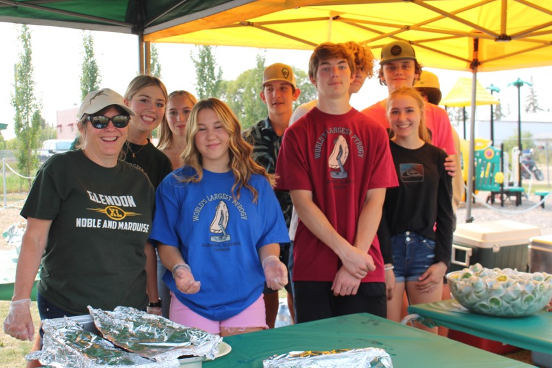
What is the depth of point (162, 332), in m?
1.210
